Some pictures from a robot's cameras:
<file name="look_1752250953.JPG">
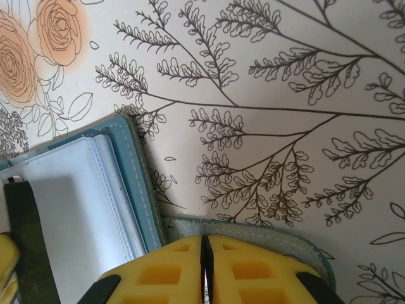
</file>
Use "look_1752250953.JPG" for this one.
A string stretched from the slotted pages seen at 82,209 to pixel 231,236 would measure 6.7 cm.
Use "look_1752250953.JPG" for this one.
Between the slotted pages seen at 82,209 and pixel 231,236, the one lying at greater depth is the slotted pages seen at 82,209.
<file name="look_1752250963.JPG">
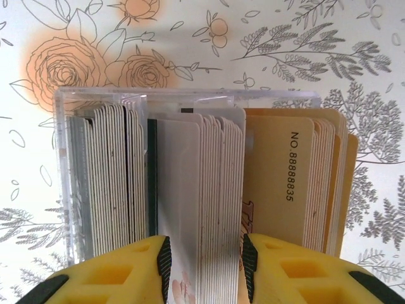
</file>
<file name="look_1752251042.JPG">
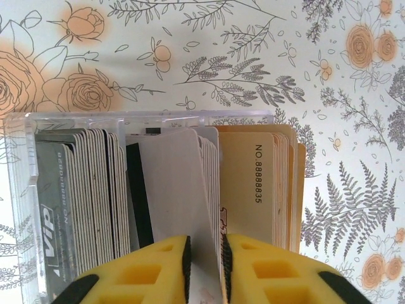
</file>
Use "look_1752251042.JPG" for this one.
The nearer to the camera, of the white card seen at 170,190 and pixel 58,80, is the white card seen at 170,190.
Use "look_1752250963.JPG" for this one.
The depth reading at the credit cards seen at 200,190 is 8.2 cm.
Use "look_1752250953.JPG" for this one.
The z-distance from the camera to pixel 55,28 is 9.8 cm.
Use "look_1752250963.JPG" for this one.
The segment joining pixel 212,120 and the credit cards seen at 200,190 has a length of 2.3 cm.
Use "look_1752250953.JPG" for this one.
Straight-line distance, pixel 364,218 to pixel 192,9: 7.5 cm.
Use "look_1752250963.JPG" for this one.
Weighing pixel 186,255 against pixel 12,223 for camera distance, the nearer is pixel 186,255.
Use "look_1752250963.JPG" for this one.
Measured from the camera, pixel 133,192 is 10.0 cm away.
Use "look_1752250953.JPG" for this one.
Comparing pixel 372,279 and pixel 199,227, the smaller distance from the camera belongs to pixel 372,279.
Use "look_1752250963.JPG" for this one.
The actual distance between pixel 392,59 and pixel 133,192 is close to 19.0 cm.
